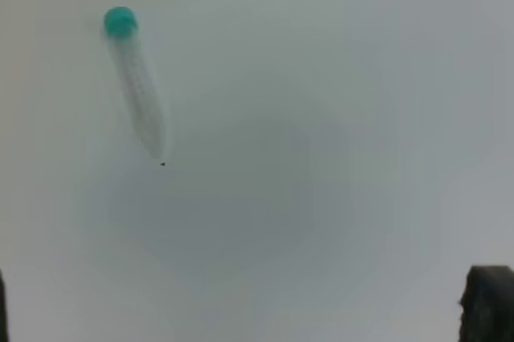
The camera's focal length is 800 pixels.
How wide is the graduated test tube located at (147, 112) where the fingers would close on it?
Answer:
The true width of the graduated test tube located at (147, 112) is 0.020 meters.
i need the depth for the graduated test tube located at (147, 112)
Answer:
Looking through the camera, the graduated test tube located at (147, 112) is about 0.488 meters away.
